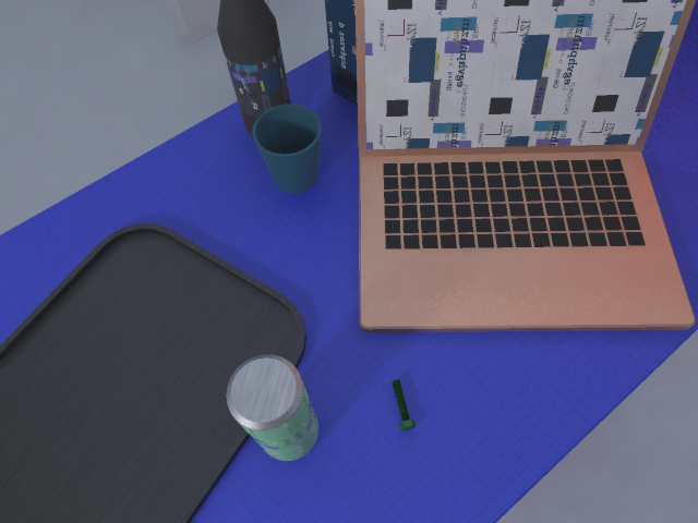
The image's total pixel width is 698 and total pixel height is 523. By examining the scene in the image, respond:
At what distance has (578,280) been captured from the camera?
54.2 centimetres

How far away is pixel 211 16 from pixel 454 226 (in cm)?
187.8

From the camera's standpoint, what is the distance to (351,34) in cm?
59.3

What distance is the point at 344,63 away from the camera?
0.638 meters

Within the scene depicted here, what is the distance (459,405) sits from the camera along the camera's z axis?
0.499 meters

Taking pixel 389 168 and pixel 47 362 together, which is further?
pixel 389 168

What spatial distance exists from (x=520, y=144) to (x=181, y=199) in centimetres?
38.6

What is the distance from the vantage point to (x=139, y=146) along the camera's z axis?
1.886 meters

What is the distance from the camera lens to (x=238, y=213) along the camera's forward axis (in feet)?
2.005

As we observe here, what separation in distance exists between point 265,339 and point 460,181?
27.1cm

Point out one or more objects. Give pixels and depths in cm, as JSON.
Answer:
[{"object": "bolt", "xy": [402, 408], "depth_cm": 49.1}, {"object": "cup", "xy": [289, 137], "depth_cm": 61.4}, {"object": "laptop", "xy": [514, 166], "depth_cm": 61.2}, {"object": "can", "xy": [273, 406], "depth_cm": 37.1}]

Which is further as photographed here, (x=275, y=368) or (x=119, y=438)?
(x=119, y=438)

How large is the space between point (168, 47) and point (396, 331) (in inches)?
77.63

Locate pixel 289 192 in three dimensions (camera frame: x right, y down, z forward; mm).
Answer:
(-67, -78, 619)

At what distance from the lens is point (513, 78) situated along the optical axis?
0.565 metres

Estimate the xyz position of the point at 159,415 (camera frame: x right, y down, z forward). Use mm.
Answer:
(-173, 141, 502)

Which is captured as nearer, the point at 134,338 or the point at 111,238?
the point at 134,338

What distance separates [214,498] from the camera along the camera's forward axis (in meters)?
0.469
